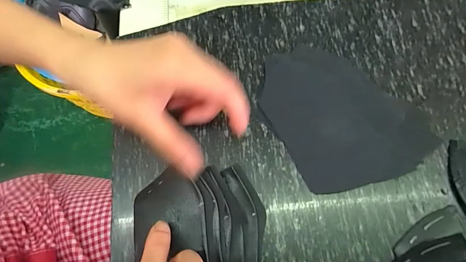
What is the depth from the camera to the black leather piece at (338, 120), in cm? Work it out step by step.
Opposite edges: (300, 45), (386, 181)
Real size across the view ≈ 14.3 cm
Apparent size = sqrt((386 - 300)^2 + (181 - 45)^2) = 161 px
Focal length ≈ 290 px
Distance from the camera = focal length * real size / apparent size = 290 * 14.3 / 161 = 25.8 cm
